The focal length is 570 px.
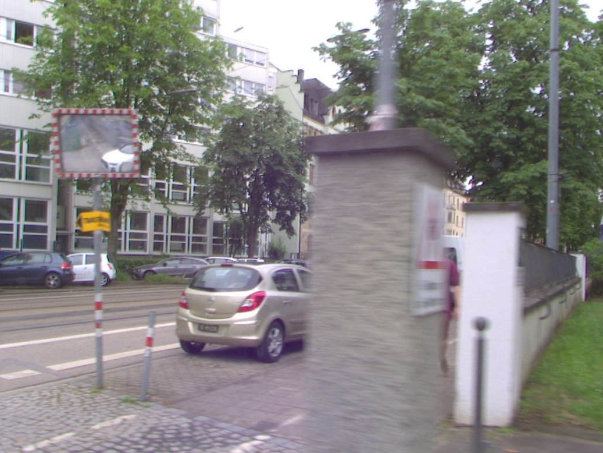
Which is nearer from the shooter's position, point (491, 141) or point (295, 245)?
point (491, 141)

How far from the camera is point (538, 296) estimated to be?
8560mm

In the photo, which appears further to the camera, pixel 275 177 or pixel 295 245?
pixel 295 245

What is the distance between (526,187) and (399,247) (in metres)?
23.8

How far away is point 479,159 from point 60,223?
1039 inches

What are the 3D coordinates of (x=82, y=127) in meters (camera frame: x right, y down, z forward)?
(-12.04, -5.19, 31.18)

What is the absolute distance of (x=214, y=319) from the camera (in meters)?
8.50

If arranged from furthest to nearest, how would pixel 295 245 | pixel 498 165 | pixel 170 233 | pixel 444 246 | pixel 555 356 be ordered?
pixel 295 245
pixel 170 233
pixel 498 165
pixel 555 356
pixel 444 246

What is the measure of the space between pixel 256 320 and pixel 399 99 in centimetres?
610

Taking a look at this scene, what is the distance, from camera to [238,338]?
8223 mm

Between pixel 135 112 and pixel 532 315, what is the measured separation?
16.6 feet

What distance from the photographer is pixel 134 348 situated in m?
9.48

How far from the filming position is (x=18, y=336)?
994 cm

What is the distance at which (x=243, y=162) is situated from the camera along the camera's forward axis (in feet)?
118

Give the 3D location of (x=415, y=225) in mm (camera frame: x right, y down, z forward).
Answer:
(448, -5, 2271)

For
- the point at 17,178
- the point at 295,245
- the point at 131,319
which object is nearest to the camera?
the point at 131,319

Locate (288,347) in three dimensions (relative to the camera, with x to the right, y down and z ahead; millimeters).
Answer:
(-238, 2093, 10219)

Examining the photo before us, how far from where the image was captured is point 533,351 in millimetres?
6833

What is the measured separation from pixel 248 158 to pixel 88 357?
27990 mm

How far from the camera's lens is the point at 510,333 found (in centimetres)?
490

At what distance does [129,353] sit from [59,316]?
4944 mm

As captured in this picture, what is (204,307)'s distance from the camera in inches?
339

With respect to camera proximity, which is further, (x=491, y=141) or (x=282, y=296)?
(x=491, y=141)
